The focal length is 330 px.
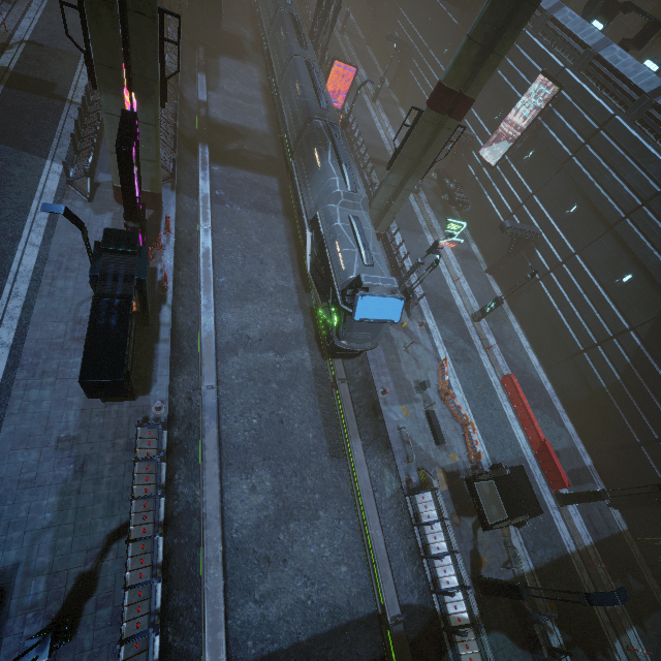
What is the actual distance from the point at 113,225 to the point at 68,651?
16494 mm

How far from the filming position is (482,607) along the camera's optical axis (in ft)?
46.2

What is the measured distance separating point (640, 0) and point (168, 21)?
135 feet

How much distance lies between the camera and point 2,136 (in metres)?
16.9

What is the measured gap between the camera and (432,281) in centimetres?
2462

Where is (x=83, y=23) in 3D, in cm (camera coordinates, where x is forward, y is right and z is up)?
(1157, -866, 1076)

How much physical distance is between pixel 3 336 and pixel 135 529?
29.1ft

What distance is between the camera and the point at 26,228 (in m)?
14.9

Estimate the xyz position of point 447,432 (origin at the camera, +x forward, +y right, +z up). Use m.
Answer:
(18.08, 6.41, -5.56)

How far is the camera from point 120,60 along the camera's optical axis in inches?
492

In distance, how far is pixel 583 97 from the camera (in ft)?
72.9

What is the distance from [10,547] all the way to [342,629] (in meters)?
11.5

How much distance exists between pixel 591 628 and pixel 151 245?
28.2 m

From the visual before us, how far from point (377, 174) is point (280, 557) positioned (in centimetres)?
2914

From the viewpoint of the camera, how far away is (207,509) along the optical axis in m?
12.4

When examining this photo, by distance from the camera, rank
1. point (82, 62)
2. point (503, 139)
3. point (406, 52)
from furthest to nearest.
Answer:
point (406, 52), point (503, 139), point (82, 62)

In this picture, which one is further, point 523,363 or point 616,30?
point 616,30

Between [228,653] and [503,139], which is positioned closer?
[228,653]

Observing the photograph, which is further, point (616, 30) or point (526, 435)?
point (616, 30)

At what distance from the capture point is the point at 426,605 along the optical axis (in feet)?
44.7

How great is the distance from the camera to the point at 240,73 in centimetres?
3177

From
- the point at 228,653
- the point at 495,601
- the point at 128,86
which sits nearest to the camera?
the point at 228,653

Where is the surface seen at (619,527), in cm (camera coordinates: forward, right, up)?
(1930, 1685, -1149)
